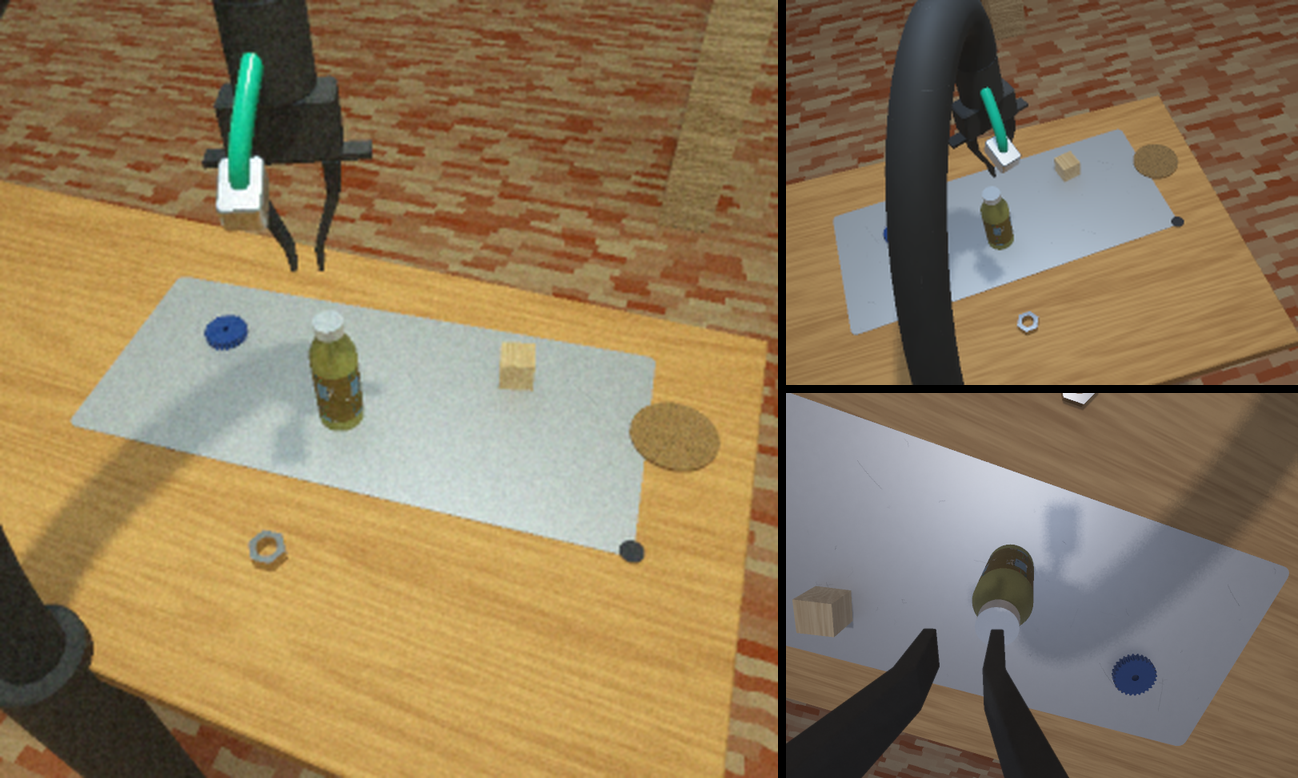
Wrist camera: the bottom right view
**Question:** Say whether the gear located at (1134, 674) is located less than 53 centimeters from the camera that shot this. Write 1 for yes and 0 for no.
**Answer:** 1

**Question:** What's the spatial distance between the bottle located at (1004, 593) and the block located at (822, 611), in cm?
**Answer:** ~20.7 centimeters

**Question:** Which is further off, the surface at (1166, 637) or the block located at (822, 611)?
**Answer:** The surface at (1166, 637)

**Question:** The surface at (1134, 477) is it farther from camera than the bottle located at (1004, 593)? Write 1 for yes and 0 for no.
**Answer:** 1

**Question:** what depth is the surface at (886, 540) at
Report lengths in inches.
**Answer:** ~13.4 inches

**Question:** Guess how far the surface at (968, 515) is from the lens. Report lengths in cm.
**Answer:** ~33.3 centimeters

